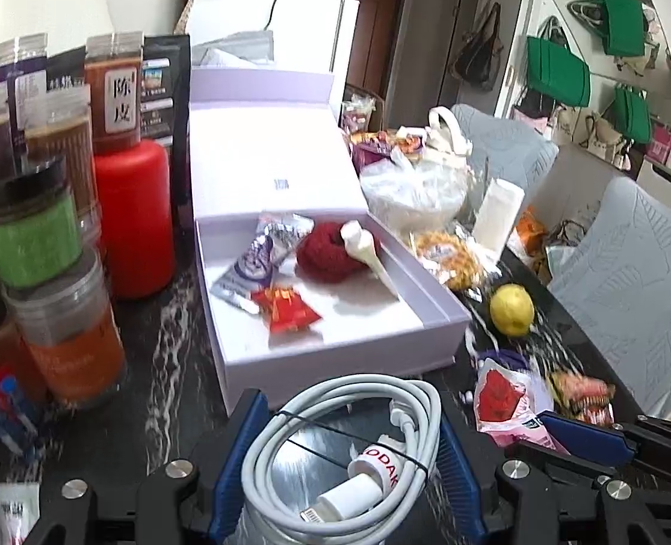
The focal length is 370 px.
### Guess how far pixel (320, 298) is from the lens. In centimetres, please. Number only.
40.1

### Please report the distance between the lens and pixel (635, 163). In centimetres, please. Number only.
190.4

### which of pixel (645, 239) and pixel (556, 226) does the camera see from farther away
pixel (556, 226)

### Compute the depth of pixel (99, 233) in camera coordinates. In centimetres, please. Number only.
27.6

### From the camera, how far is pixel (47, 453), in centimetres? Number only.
19.1

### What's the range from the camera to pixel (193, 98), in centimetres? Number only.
47.6

